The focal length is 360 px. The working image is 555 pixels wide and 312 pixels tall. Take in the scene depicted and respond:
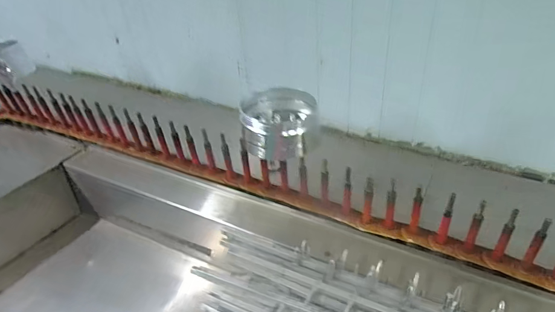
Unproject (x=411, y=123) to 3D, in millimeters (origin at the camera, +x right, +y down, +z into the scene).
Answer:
(382, -91, 986)

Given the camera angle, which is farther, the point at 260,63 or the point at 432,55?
the point at 260,63

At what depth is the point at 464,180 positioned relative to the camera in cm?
86.1

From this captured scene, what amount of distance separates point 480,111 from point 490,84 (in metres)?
0.072

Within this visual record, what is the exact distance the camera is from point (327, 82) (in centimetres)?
105.2

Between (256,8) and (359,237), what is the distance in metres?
0.702

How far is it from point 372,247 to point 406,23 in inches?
21.46

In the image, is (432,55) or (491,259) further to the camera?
(432,55)

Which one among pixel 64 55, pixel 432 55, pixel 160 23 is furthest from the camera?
pixel 64 55

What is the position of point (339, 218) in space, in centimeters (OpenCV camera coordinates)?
(13.8, 13.9, 76.8)

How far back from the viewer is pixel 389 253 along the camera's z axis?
801 mm

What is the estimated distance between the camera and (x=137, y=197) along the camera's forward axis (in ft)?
3.462

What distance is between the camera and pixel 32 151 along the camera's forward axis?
4.553ft

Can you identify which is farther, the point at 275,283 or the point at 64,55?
the point at 64,55

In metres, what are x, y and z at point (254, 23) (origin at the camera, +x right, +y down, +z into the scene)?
(-0.060, -0.383, 1.096)

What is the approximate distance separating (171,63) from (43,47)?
1.825 feet

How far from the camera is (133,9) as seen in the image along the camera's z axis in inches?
50.87

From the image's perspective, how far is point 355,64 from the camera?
980 mm

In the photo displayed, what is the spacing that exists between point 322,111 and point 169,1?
60.4 cm

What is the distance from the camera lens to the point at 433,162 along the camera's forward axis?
961mm

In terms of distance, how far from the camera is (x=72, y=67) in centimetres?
153.2

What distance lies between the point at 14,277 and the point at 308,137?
0.895 metres

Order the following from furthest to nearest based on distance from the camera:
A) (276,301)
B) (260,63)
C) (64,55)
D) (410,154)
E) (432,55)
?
(64,55) → (260,63) → (410,154) → (432,55) → (276,301)
